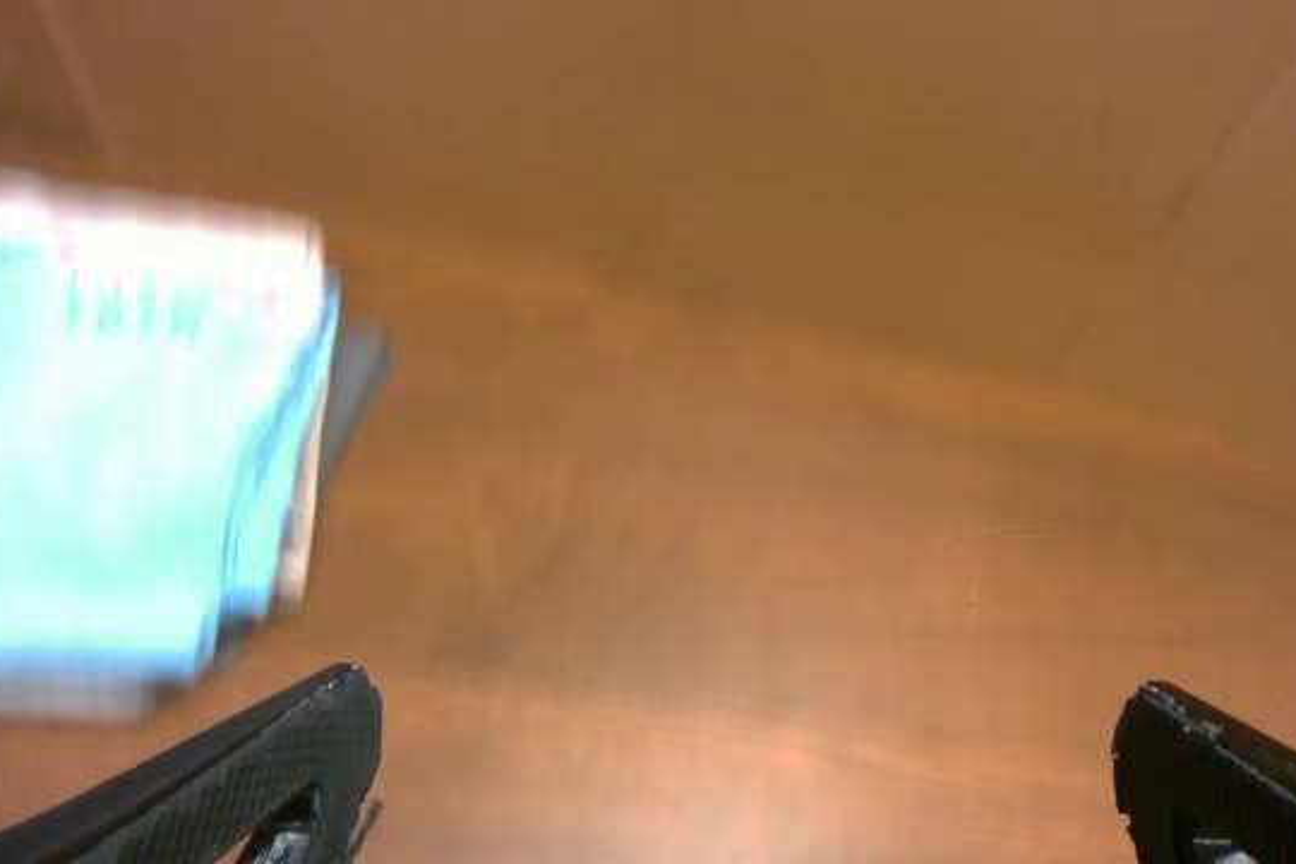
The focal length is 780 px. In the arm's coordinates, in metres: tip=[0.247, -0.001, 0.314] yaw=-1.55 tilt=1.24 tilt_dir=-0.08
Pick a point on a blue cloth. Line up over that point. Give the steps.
Blue cloth: at (152, 385)
Spot straight below the gripper: below the image
Error right in the image ≈ -0.237 m
Error up in the image ≈ 0.238 m
Image right, in the arm's axes = (cos(yaw), sin(yaw)) = (cos(-1.55), sin(-1.55)) = (0.021, -1.000)
Image up, in the arm's axes = (-sin(yaw), cos(yaw)) = (1.000, 0.021)
Move = error right × image right + error up × image up = -0.237 × (0.021, -1.000) + 0.238 × (1.000, 0.021) = (0.233, 0.242) m
New position = tip + move = (0.247, -0.001) + (0.233, 0.242) = (0.480, 0.241) m
Distance to move = √(0.233² + 0.242²) = 0.336 m
Lined up before the move (within 0.02 m)? 0.336 ≥ 0.02, so no
